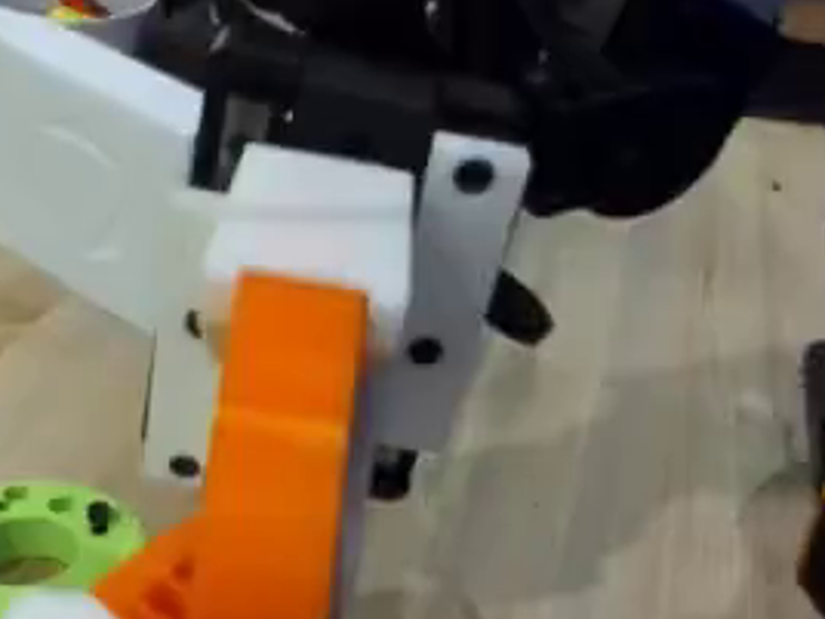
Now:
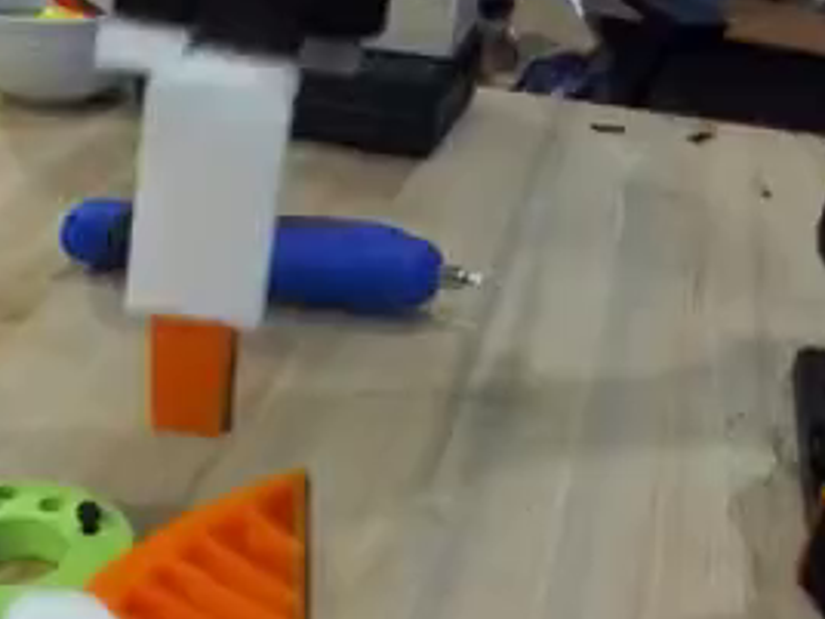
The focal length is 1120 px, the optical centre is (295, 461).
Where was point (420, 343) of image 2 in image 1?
hidden
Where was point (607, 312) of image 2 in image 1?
[616, 308]
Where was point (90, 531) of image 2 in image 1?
[100, 531]
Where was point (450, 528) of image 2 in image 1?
[459, 525]
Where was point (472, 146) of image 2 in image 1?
hidden
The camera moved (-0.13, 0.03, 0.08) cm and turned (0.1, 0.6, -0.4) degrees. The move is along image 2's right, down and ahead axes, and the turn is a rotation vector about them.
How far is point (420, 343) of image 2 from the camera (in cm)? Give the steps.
Match in image 1: hidden, so can't triangulate
Estimated depth ≈ 58.1 cm
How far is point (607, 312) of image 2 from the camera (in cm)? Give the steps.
Match in image 1: (616, 308)
Lens distortion: small
Corrected for the turn = (616, 308) rotated by (-0.1, -0.6, 0.4) degrees = (604, 313)
Disparity in x = 604 − 607 = -3 px, too small to triangulate
Estimated depth ≈ 61.9 cm
